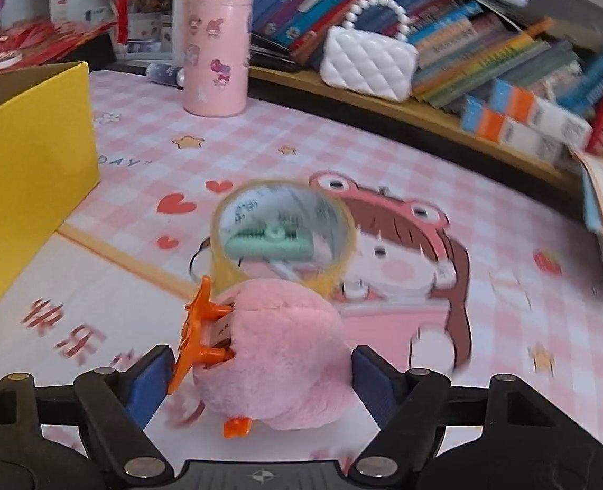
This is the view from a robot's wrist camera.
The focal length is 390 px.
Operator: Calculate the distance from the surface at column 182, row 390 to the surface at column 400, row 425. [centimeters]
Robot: 15.5 cm or so.
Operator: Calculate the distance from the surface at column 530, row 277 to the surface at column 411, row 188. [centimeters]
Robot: 15.5 cm or so.
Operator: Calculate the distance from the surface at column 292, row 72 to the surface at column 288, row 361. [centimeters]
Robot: 53.2 cm or so.
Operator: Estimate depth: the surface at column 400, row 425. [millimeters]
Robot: It's about 70 mm away.
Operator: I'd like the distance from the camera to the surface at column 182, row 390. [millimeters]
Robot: It's 194 mm away.
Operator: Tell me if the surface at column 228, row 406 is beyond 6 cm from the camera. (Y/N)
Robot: Y.
